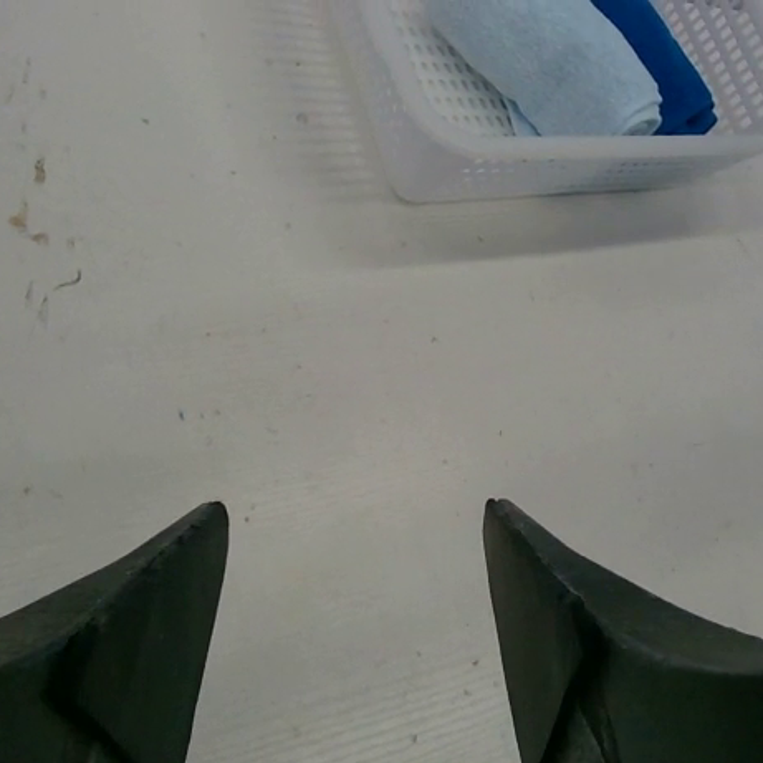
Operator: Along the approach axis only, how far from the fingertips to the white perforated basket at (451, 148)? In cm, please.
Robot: 22.5 centimeters.
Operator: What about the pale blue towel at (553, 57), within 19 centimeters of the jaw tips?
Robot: No.
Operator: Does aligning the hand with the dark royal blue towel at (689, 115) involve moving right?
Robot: Yes.
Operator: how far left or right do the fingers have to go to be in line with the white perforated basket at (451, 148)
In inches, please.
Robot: 1.5 inches right.
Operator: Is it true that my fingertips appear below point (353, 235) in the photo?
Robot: Yes.
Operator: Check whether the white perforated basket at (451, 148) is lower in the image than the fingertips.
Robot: No.
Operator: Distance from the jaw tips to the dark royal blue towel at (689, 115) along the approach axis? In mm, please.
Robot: 379 millimeters.
